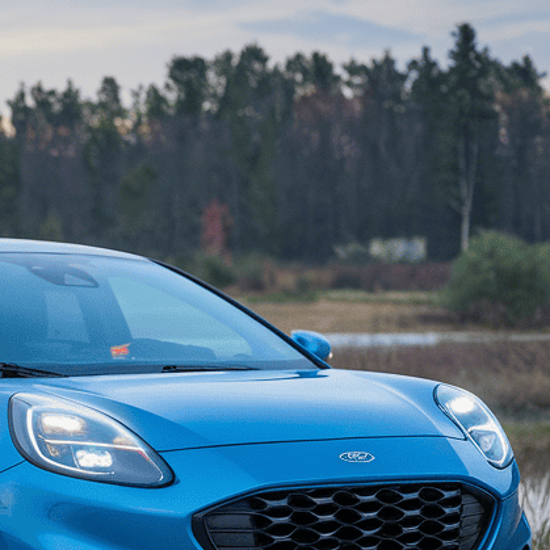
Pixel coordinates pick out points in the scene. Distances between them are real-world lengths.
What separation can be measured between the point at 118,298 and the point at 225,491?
169 centimetres

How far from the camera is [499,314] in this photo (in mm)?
52282

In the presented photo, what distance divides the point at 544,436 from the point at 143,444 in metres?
20.7

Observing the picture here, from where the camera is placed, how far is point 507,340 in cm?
3278

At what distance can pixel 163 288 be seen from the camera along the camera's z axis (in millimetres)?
6803

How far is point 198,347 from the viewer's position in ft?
20.9

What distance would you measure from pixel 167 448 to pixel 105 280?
5.42 ft

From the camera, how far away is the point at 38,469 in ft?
16.8

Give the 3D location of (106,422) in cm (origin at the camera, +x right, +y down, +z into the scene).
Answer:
(-53, 46, 523)

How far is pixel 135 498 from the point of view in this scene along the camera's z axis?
5022mm

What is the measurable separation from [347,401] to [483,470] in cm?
51

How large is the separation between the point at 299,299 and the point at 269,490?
68.4m

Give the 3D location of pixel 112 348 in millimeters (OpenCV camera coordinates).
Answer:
(-604, 273, 6161)

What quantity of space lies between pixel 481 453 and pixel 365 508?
62cm

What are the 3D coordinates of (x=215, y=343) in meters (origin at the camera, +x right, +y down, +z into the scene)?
(-0.23, 0.27, 6.48)

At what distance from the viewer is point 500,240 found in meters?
53.9

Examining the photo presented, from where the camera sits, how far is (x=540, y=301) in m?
51.2

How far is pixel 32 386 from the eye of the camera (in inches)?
215
